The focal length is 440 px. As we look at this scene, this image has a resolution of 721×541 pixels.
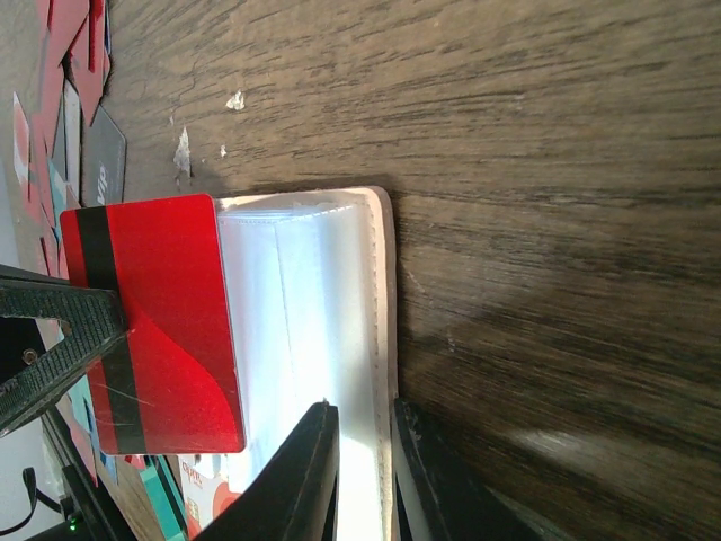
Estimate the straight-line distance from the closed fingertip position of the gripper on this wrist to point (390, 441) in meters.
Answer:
0.006

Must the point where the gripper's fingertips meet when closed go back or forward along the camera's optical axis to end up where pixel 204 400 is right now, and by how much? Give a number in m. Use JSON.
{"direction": "forward", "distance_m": 0.048}

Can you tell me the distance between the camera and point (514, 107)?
0.230 ft

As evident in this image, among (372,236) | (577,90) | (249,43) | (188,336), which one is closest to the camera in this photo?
(577,90)

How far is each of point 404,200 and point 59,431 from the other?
57.6 centimetres

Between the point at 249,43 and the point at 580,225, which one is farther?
the point at 249,43

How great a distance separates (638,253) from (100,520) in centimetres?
46.4

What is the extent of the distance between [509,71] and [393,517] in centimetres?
9.2

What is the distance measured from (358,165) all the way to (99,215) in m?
0.095

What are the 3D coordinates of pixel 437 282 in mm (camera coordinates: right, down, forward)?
(16, 2, 86)

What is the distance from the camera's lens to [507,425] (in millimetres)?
80

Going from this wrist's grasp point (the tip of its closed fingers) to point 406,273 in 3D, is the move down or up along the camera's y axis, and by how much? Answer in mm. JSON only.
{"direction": "up", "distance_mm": 34}

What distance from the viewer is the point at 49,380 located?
0.139m

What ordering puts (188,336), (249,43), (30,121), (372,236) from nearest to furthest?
(372,236) < (249,43) < (188,336) < (30,121)

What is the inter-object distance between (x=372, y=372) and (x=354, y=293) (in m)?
0.017

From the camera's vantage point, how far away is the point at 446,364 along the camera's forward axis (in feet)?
0.288

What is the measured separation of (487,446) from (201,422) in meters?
0.100

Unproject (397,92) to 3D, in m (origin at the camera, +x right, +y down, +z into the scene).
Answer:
(0.008, -0.035, 0.086)

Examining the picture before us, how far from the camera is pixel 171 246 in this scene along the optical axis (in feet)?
0.449

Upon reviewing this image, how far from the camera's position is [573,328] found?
0.069 m

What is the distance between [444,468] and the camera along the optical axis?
0.064m

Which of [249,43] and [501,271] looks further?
[249,43]

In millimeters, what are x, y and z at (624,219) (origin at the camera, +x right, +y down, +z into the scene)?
(37, -7, 61)

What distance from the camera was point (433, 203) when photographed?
0.084m

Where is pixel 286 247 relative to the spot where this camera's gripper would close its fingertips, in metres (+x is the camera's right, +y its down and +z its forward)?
(-0.019, -0.040, 0.011)

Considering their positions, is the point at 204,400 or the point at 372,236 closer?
the point at 372,236

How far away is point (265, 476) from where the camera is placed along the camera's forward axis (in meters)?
0.062
